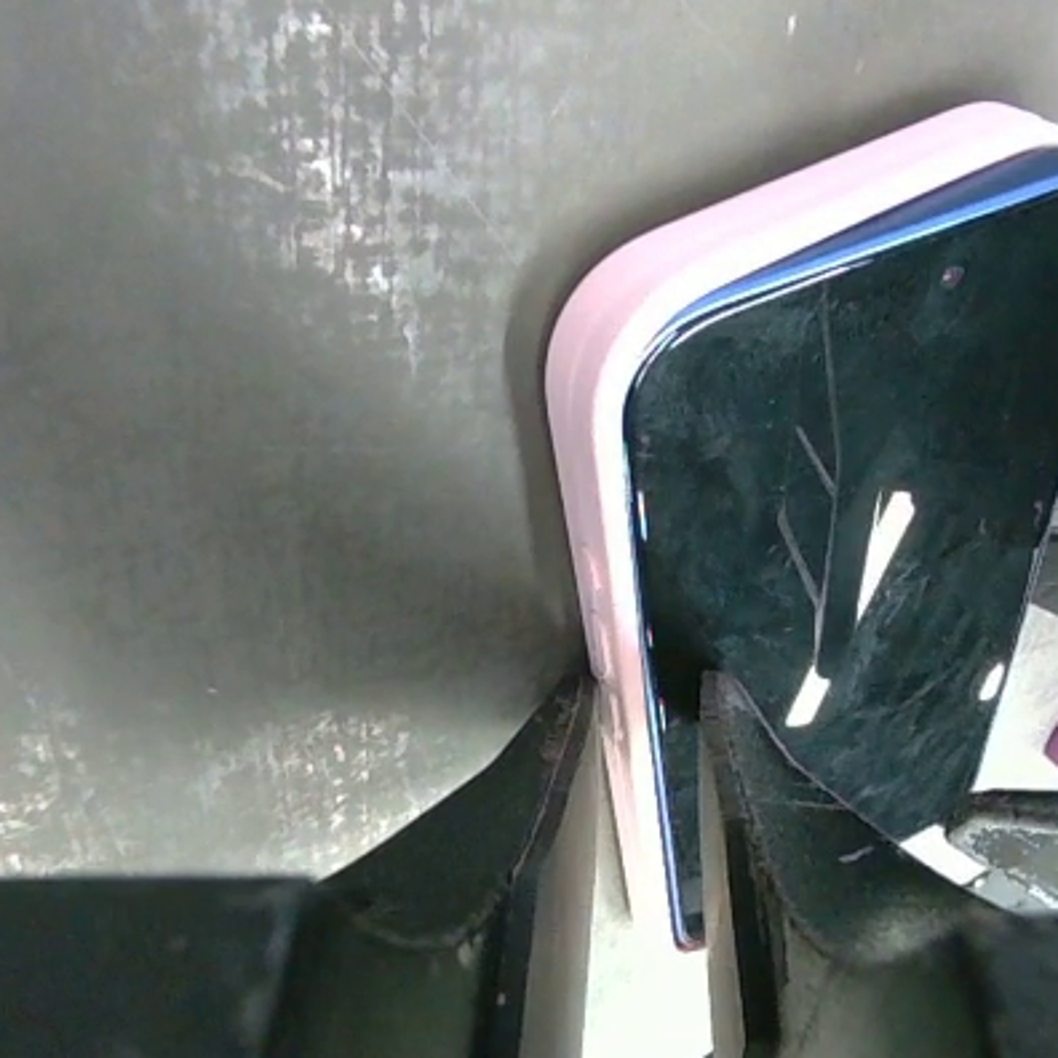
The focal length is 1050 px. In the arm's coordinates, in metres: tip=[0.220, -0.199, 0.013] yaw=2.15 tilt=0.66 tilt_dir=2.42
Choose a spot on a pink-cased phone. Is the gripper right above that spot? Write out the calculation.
Pink-cased phone: at (666, 271)
Spot straight below the gripper: (642, 702)
Offset right in the image ≈ 0.000 m
Offset up in the image ≈ 0.068 m
Image right, in the arm's axes = (cos(yaw), sin(yaw)) = (cos(2.15), sin(2.15)) = (-0.547, 0.837)
Image up, in the arm's axes = (-sin(yaw), cos(yaw)) = (-0.837, -0.547)
Move = offset right · image right + offset up · image up = 0.000 · (-0.547, 0.837) + 0.068 · (-0.837, -0.547) = (-0.057, -0.037) m
Target = tip + move = (0.220, -0.199) + (-0.057, -0.037) = (0.163, -0.236) m
Distance to move = √((-0.057)² + (-0.037)²) = 0.068 m
Lined up (within 0.02 m)? 0.068 ≥ 0.02, so no
